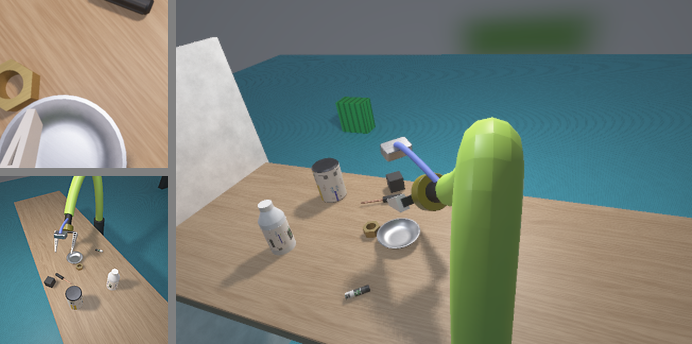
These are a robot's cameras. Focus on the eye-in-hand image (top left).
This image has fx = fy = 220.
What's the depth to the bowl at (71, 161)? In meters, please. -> 0.196 meters
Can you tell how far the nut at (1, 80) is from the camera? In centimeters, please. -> 20.8 centimeters
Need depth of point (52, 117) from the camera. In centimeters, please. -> 20.1 centimeters
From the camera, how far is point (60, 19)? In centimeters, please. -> 22.1 centimeters
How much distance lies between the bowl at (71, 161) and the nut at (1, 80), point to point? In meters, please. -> 0.094 meters
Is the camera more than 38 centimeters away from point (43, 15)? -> no
